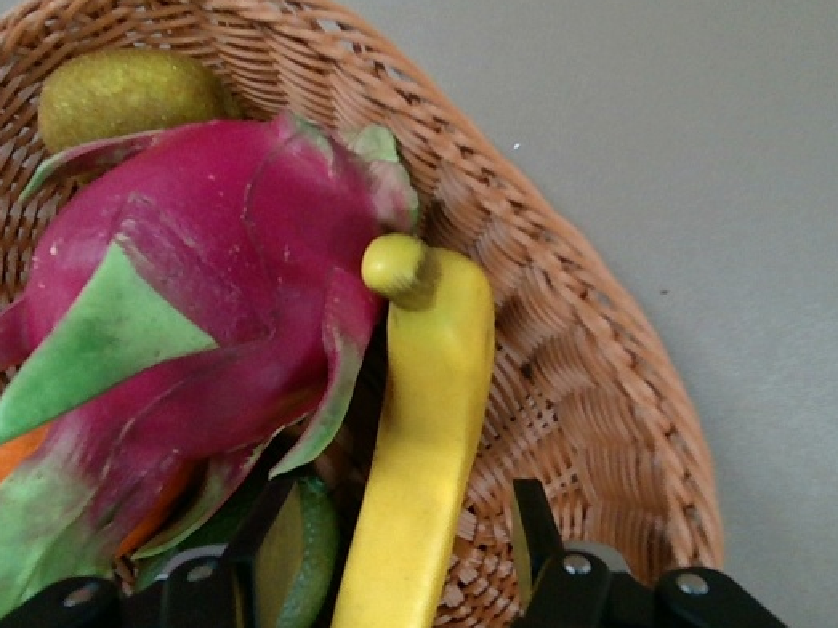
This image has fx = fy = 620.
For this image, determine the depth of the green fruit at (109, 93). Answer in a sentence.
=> The z-distance from the camera to the green fruit at (109, 93) is 0.208 m.
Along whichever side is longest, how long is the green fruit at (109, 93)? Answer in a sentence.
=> Taking its longest dimension, the green fruit at (109, 93) measures about 0.059 m.
